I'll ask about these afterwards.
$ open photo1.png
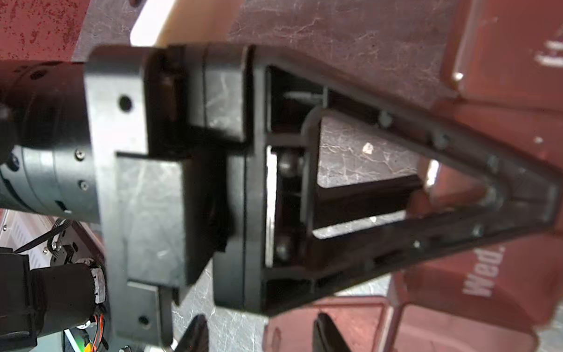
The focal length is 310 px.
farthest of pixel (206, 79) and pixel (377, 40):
pixel (377, 40)
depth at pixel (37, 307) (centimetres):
28.0
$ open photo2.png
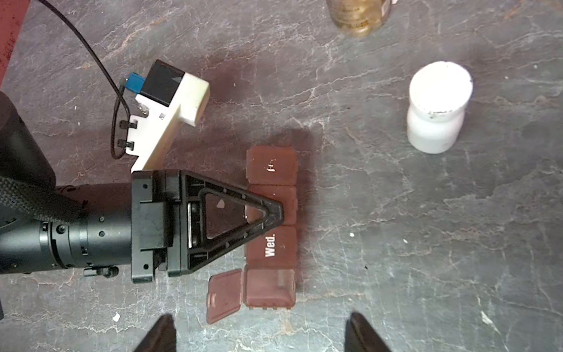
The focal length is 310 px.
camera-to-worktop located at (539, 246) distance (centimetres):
21.9
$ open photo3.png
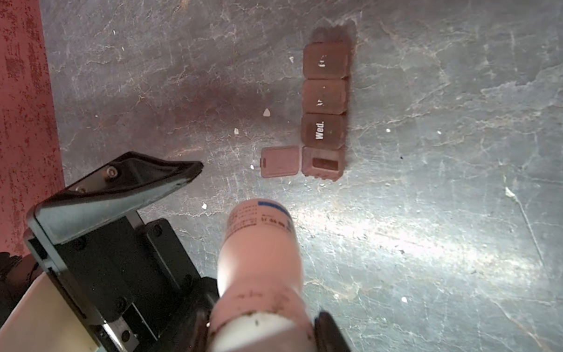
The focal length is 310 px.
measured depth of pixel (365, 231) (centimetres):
31.5
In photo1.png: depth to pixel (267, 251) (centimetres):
7.9
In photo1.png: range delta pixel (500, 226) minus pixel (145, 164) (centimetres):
2.5
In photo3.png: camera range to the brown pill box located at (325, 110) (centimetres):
28.2
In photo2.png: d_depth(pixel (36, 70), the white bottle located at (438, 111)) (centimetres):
30.3
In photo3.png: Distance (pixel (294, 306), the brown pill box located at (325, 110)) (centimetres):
21.4
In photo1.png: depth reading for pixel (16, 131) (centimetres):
8.7
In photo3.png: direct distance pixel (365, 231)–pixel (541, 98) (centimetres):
16.4
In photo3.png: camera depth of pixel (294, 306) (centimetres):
9.0
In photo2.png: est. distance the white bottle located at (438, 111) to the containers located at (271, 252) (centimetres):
14.3
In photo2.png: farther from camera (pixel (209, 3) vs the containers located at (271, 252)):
pixel (209, 3)
